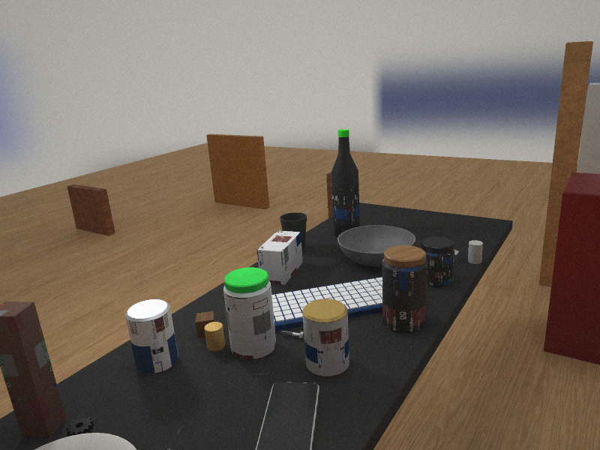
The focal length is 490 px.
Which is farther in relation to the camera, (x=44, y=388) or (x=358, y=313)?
(x=358, y=313)

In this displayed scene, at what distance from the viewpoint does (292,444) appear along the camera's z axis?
66.2cm

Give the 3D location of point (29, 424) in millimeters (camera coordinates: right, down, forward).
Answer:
(-393, 290, 710)

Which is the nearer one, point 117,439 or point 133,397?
point 117,439

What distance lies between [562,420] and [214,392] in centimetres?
128.7

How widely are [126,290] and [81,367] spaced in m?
0.685

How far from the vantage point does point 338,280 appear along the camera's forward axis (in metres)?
1.144

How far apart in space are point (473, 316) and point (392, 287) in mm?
1451

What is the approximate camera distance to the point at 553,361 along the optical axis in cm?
183.6

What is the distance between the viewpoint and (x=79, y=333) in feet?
7.374

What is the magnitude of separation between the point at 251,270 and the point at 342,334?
0.655 feet

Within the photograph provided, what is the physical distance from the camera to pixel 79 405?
2.554ft

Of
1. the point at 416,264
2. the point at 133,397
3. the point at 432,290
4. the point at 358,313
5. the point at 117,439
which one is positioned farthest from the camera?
the point at 432,290

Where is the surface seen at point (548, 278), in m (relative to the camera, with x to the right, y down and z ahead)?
(1.207, 0.260, 2.374)

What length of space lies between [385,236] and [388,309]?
408 millimetres

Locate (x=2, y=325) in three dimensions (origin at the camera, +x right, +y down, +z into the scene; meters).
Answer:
(-0.398, 0.135, 0.655)

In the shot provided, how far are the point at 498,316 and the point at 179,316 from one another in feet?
5.305

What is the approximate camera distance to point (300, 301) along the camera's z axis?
40.29 inches

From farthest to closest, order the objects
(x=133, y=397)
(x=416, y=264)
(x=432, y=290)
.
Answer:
(x=432, y=290) → (x=416, y=264) → (x=133, y=397)

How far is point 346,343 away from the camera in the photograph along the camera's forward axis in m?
0.800

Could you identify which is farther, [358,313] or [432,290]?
[432,290]

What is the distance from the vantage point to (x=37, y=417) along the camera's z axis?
703 millimetres

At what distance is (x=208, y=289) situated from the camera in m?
2.595
